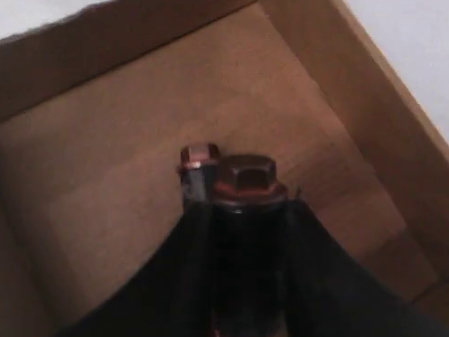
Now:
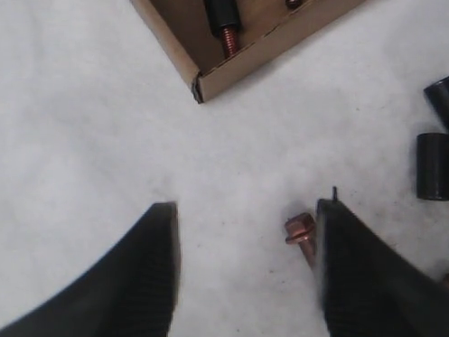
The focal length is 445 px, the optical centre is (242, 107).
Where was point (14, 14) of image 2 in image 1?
out of view
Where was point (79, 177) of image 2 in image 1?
out of view
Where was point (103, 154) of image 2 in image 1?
out of view
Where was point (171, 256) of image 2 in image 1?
on the gripper
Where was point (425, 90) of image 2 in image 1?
out of view
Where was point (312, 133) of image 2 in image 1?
out of view
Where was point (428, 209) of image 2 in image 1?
out of view
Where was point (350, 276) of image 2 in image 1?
on the gripper
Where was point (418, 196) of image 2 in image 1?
out of view
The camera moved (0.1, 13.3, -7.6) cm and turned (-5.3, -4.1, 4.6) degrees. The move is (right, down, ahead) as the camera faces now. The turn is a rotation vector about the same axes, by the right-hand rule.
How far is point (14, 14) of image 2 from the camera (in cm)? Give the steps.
Same point in image 1: out of view, so can't triangulate
Depth ~ 26.7 cm
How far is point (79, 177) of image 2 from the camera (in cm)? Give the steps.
Same point in image 1: out of view, so can't triangulate
Depth ~ 25.1 cm
